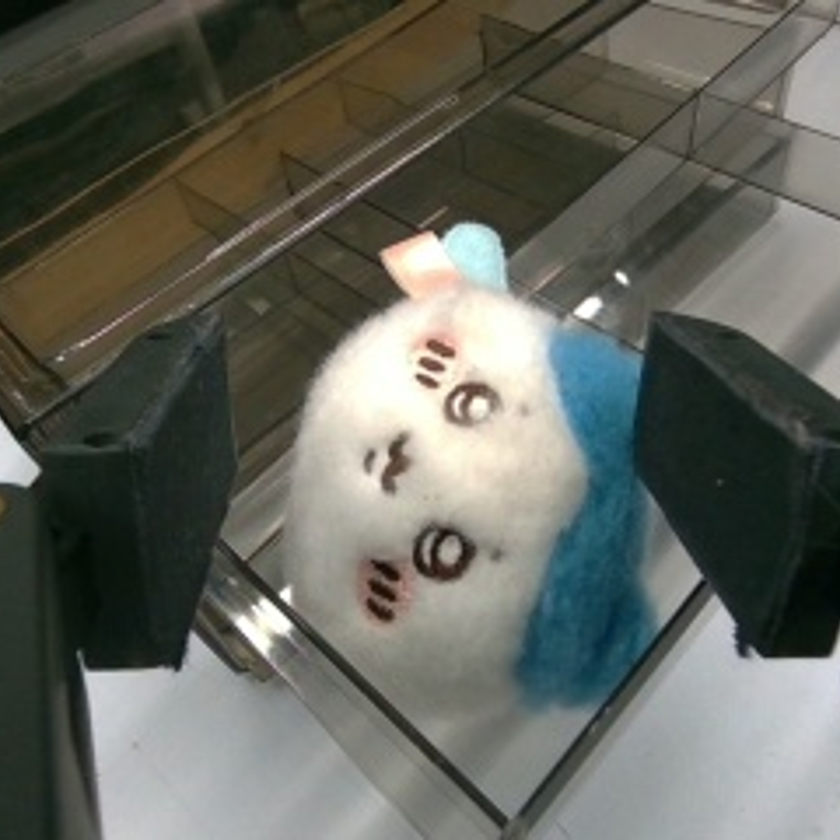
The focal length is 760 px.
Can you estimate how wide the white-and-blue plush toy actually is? Roughly 1.8 inches
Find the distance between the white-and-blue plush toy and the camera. Roughly 3.9 inches
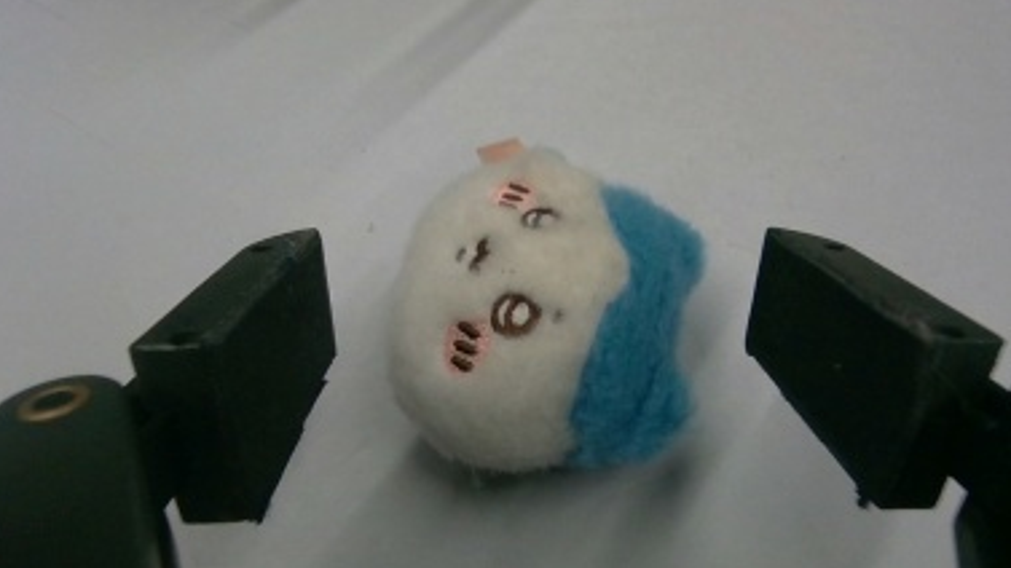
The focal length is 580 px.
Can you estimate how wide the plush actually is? Roughly 2.0 inches
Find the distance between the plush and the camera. Roughly 3.8 inches
